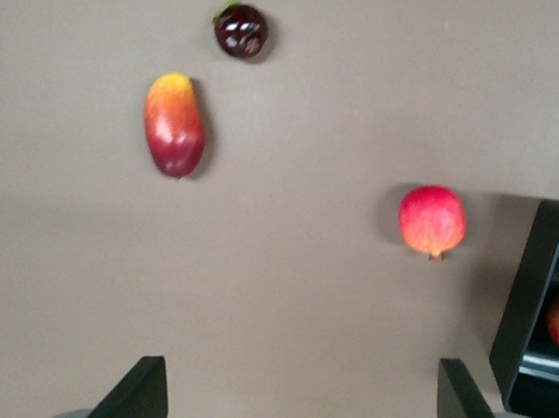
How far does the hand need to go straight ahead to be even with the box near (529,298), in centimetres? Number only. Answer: 34
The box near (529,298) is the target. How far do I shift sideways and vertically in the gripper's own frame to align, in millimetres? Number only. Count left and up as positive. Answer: (-228, -67)
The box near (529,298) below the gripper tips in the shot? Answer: no
